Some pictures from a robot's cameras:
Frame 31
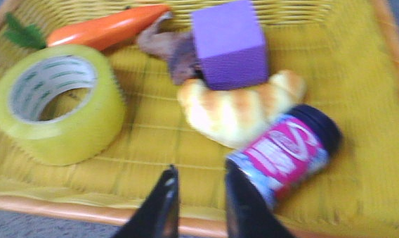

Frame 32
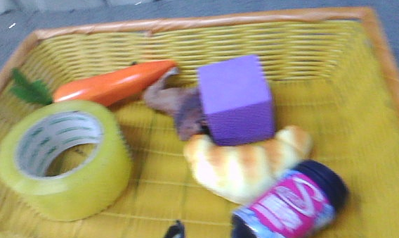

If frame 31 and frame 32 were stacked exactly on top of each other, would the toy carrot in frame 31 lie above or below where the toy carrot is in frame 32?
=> above
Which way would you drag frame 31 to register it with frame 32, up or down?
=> down
